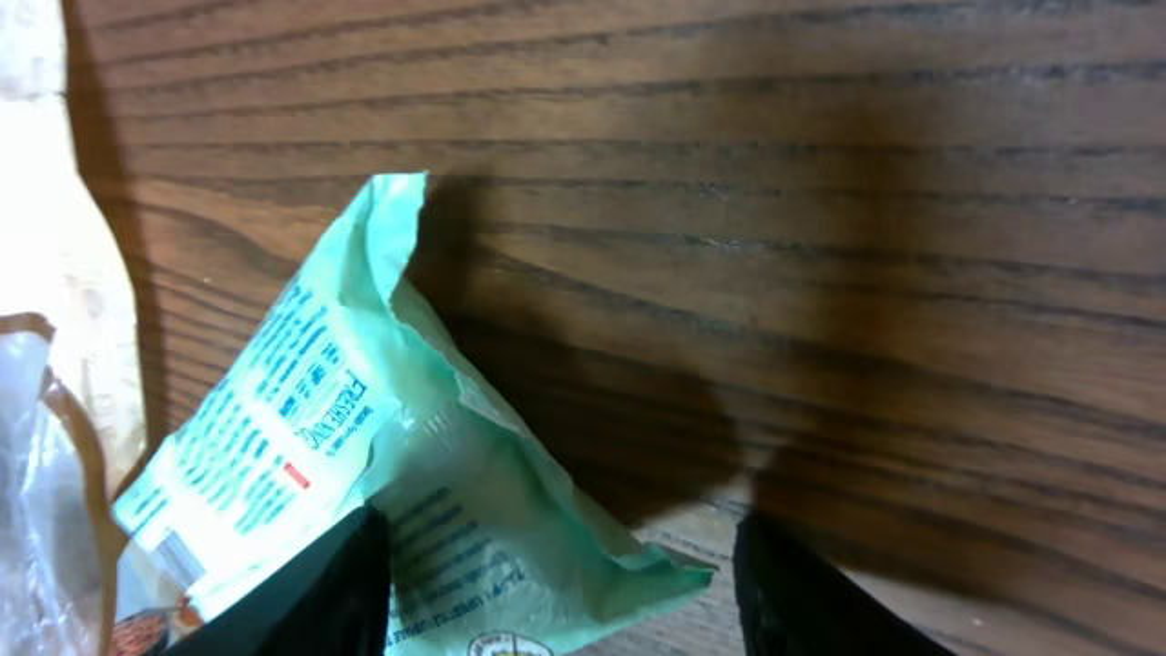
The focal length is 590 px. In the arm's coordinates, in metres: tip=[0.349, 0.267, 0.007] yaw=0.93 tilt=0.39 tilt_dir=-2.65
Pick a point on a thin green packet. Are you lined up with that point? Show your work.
Thin green packet: at (350, 418)
Going straight down, the gripper lands at: (576, 542)
Error right in the picture ≈ -0.034 m
Error up in the picture ≈ 0.020 m
Picture right, in the arm's axes = (cos(yaw), sin(yaw)) = (cos(0.93), sin(0.93)) = (0.598, 0.802)
Picture up, in the arm's axes = (-sin(yaw), cos(yaw)) = (-0.802, 0.598)
Move = error right × picture right + error up × picture up = -0.034 × (0.598, 0.802) + 0.020 × (-0.802, 0.598) = (-0.036, -0.015) m
Goal = tip + move = (0.349, 0.267) + (-0.036, -0.015) = (0.313, 0.252) m
Length of the move = √((-0.036)² + (-0.015)²) = 0.039 m
Lined up (within 0.02 m)? 0.039 ≥ 0.02, so no
